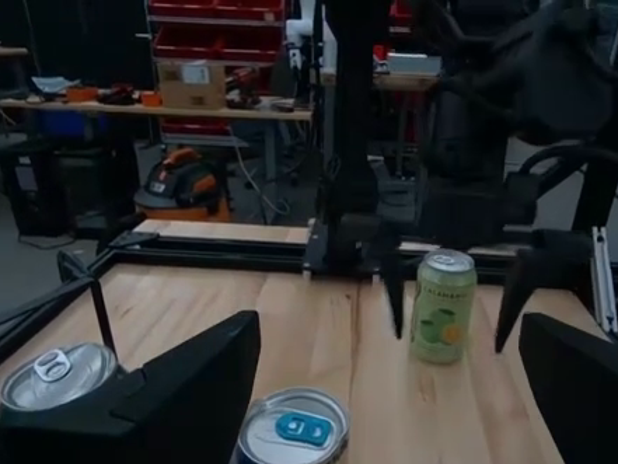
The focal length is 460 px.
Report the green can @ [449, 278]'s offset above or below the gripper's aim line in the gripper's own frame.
13.2 centimetres down.
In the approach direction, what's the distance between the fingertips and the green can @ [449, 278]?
35.2 centimetres.
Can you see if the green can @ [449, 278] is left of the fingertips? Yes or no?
No.
